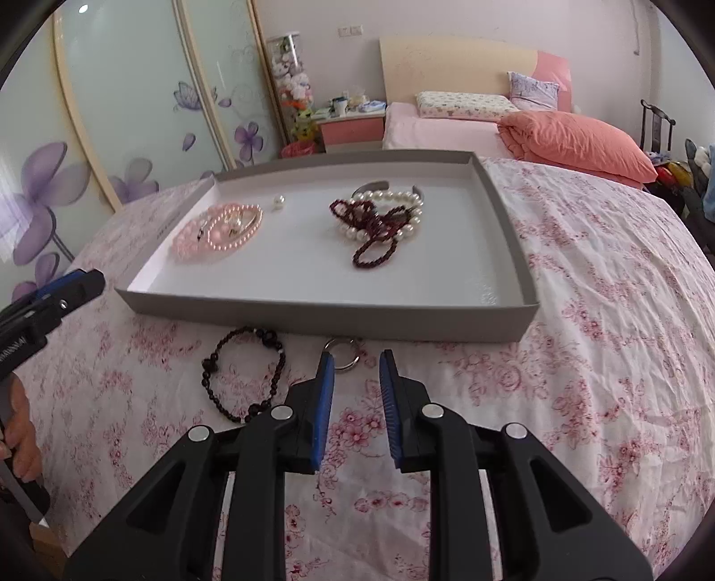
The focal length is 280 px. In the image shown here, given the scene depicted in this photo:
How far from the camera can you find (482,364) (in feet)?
0.45

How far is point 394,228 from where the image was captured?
20.2 cm

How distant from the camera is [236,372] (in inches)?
6.09

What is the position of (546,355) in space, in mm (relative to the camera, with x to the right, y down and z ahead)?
(112, 38, 131)

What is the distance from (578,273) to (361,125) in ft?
5.98

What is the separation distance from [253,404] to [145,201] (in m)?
0.55

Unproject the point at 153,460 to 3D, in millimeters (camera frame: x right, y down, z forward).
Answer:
(-130, 109, 114)

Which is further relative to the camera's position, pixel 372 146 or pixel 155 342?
pixel 372 146

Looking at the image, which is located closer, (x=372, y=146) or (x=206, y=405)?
(x=206, y=405)

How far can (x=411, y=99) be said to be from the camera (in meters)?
1.63

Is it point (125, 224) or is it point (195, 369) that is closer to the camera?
point (195, 369)

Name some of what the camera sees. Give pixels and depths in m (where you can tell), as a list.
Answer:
- silver ring (343, 353)
- dark beaded bracelet (244, 373)
- gray tray (322, 320): 0.147 m
- floral bed (581, 358): 0.123 m

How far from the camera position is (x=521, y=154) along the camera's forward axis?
90.9cm

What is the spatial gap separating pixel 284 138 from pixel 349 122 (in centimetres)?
71.5

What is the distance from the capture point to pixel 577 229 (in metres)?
0.20

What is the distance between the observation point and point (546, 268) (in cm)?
17.3

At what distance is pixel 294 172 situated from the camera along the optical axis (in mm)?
298

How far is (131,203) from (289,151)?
1.55 metres
